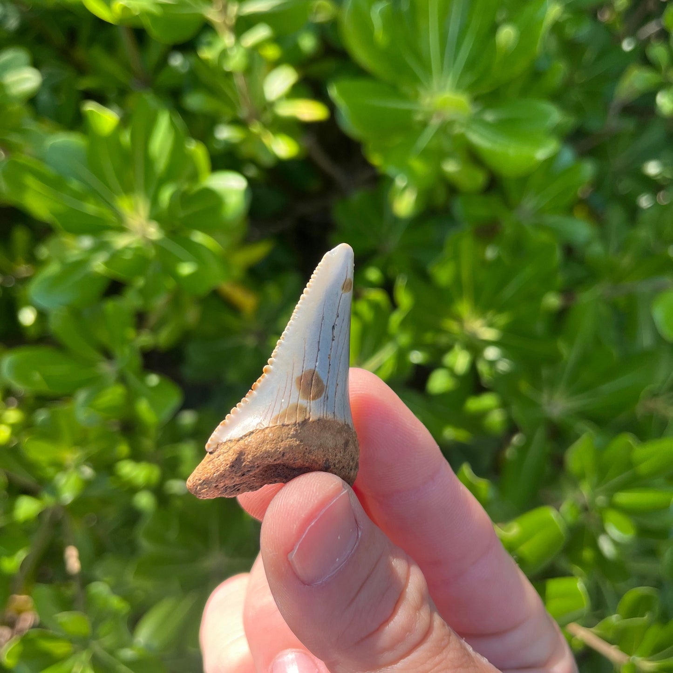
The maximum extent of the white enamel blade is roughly 1.5 inches.
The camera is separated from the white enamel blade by 4.4 inches.
